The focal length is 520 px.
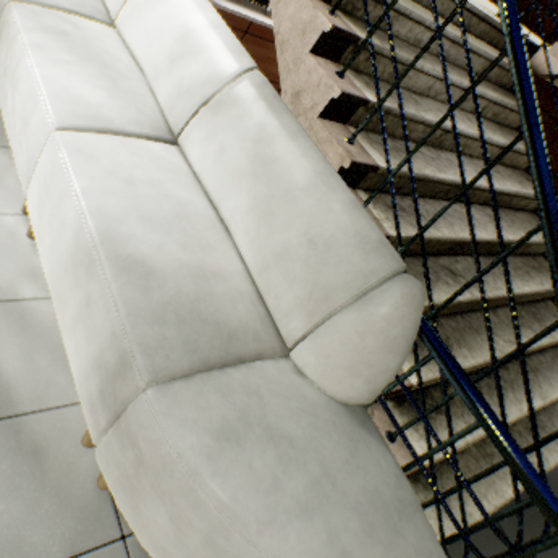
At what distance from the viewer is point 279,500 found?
5.09 feet

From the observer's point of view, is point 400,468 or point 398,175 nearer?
point 400,468

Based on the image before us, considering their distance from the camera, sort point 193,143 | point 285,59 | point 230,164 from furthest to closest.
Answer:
point 285,59 → point 193,143 → point 230,164

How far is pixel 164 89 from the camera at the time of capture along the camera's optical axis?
2510 millimetres

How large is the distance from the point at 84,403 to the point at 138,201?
2.52 feet

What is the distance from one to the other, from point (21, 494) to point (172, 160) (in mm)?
1419

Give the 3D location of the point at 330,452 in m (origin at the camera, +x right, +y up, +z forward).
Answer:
(0.16, -0.54, 1.75)

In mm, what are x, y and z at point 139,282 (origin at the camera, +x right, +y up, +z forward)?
(-485, -4, 1764)

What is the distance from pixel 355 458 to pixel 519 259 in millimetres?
2600

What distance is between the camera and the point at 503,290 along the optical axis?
10.8 ft

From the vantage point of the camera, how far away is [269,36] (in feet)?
19.5

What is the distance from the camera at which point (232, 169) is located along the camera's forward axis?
7.15 feet

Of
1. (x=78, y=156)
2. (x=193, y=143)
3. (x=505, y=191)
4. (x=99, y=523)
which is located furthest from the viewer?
(x=505, y=191)

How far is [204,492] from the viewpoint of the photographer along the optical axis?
1.49 m

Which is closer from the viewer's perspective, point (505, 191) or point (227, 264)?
point (227, 264)

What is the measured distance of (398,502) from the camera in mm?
1810

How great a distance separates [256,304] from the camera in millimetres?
2024

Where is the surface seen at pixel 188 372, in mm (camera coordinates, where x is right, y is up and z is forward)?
(-295, -290, 1679)

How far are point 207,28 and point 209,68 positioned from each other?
0.26 meters

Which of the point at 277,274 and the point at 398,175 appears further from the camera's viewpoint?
the point at 398,175

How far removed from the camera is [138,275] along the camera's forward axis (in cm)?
178

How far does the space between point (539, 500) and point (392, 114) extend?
182 centimetres

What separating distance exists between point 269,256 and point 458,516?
5.14ft
